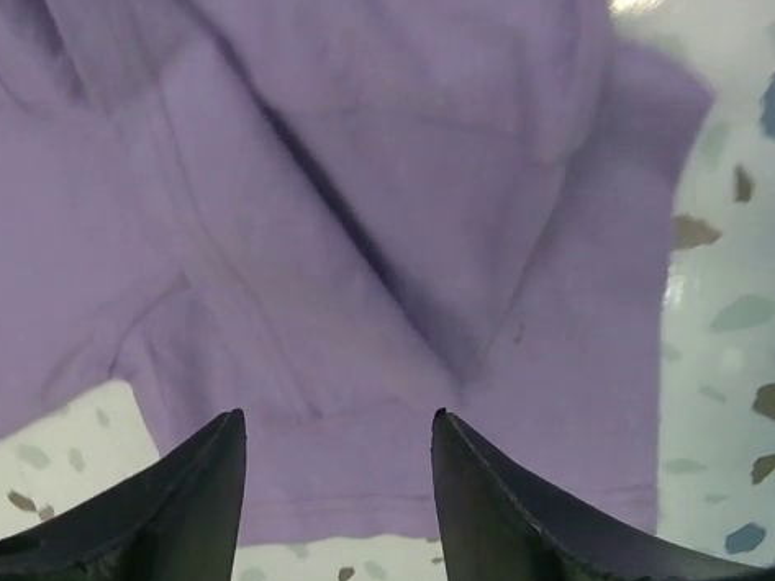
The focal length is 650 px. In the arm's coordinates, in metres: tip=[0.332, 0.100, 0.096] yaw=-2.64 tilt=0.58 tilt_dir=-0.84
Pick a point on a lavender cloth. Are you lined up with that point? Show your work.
Lavender cloth: pixel (335, 192)
Spot straight below the gripper: (374, 323)
Error right in the image ≈ -0.015 m
Error up in the image ≈ 0.046 m
Image right, in the arm's axes = (cos(yaw), sin(yaw)) = (cos(-2.64), sin(-2.64)) = (-0.877, -0.481)
Image up, in the arm's axes = (-sin(yaw), cos(yaw)) = (0.481, -0.877)
Move = error right * image right + error up * image up = -0.015 * (-0.877, -0.481) + 0.046 * (0.481, -0.877) = (0.035, -0.033) m
New position = tip + move = (0.332, 0.100) + (0.035, -0.033) = (0.367, 0.067) m
Length of the move = sqrt(0.035^2 + (-0.033)^2) = 0.048 m
Lined up (within 0.02 m)? 0.048 >= 0.02, so no
